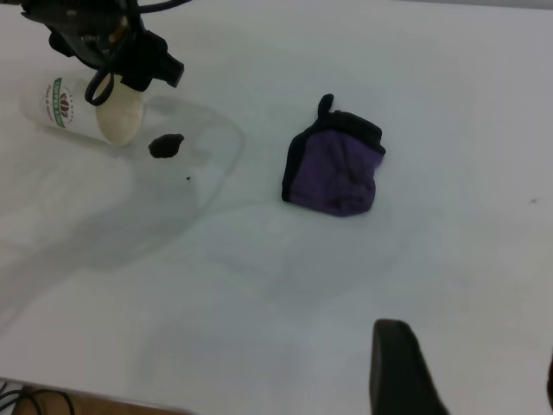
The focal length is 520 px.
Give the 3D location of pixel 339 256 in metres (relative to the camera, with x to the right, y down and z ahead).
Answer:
(0.067, 0.044, 0.525)

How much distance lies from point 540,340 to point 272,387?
0.789 ft

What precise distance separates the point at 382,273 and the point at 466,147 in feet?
0.62

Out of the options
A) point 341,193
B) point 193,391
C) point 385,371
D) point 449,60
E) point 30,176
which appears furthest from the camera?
point 449,60

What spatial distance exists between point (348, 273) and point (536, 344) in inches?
6.85

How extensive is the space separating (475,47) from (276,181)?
0.32 metres

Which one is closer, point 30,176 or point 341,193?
point 341,193

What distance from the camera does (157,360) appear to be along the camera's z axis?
0.48 meters

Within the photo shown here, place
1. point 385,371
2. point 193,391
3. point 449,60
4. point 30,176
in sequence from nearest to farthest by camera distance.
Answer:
1. point 385,371
2. point 193,391
3. point 30,176
4. point 449,60

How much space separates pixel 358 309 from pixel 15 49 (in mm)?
580

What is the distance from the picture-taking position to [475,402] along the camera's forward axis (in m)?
0.44

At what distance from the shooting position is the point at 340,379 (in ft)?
1.51

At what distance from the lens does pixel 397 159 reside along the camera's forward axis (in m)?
0.59

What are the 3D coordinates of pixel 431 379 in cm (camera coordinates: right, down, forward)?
(13.8, 14.5, 45.7)

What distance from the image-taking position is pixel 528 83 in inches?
25.03

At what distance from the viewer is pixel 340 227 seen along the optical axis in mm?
543

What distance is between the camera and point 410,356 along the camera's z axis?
0.337ft

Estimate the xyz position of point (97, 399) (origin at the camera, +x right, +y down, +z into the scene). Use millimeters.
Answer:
(-154, 165, 467)

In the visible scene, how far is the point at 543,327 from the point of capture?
47.5 cm

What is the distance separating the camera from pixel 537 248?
1.699ft

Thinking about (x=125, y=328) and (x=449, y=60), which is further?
(x=449, y=60)

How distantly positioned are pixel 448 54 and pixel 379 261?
314 millimetres
